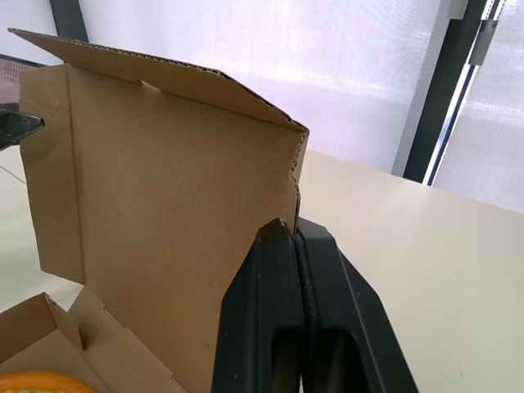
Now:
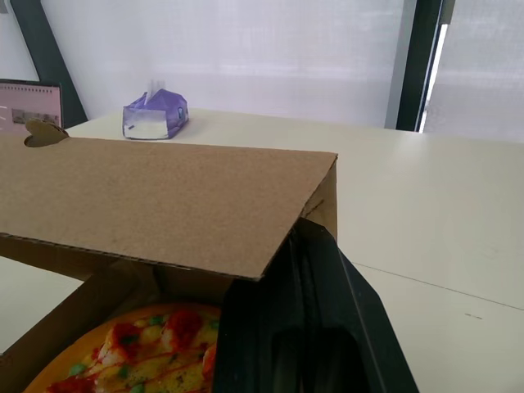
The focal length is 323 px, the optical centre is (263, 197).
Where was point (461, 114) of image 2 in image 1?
[478, 167]
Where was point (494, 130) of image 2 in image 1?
[513, 192]
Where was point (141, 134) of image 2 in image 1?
hidden
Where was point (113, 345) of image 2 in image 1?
out of view
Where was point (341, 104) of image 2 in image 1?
[348, 134]
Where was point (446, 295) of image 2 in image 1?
out of view
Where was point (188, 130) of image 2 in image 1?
hidden
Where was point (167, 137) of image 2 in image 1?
hidden
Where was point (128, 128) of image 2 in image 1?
hidden
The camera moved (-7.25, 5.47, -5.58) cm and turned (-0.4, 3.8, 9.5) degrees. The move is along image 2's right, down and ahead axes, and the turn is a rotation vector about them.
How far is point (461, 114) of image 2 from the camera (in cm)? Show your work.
Match in image 1: (478, 167)
Lens distortion: small
With the camera's turn undone = (478, 167) rotated by (0.4, -3.8, -9.5) degrees = (441, 134)
Shift in x = 441 - 461 = -20 px
Pixels from centre = 441 - 263 = 178 px
Depth = (focal length * move right - pixels from centre * move ahead) / shift = (323 * (-7.25) - 178 * (-5.58)) / (-20) = (-2341.75 - (-993.24)) / (-20) = -1348.51 / (-20) = 67.4 cm
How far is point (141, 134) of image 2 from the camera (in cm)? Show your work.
Match in image 1: hidden, so can't triangulate
Estimated depth ~ 59.6 cm
